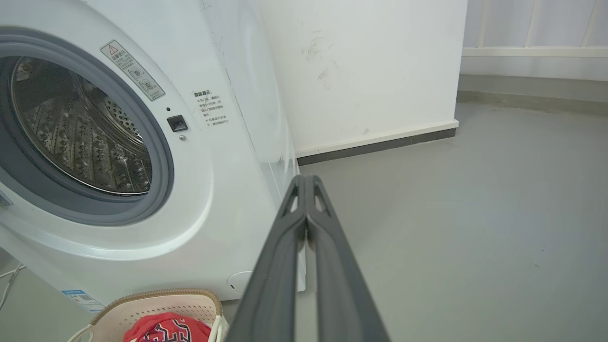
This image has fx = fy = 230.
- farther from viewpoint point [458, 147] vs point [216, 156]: Point [458, 147].
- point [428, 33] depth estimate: 787 mm.
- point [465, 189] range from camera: 719 mm.
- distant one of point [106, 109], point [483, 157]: Point [483, 157].
